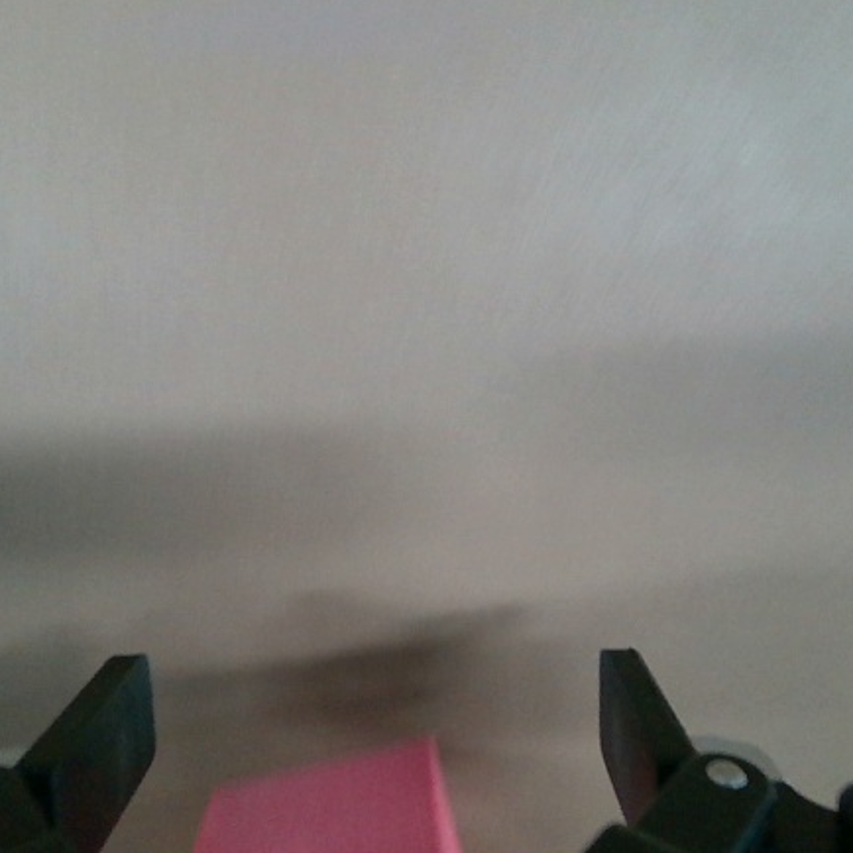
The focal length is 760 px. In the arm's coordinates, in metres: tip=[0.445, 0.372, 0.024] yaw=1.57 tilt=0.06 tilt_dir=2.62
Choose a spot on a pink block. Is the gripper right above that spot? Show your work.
Pink block: pixel (378, 802)
Spot straight below the gripper: (382, 609)
Gap right in the picture ≈ -0.001 m
Gap up in the picture ≈ -0.036 m
Picture right, in the arm's axes = (cos(yaw), sin(yaw)) = (cos(1.57), sin(1.57)) = (0.001, 1.000)
Picture up, in the arm's axes = (-sin(yaw), cos(yaw)) = (-1.000, 0.001)
Move = gap right × picture right + gap up × picture up = -0.001 × (0.001, 1.000) + (-0.036) × (-1.000, 0.001) = (0.036, -0.001) m
New position = tip + move = (0.445, 0.372) + (0.036, -0.001) = (0.481, 0.371) m
Length of the move = √(0.036² + (-0.001)²) = 0.036 m
Lined up (within 0.02 m)? 0.036 ≥ 0.02, so no
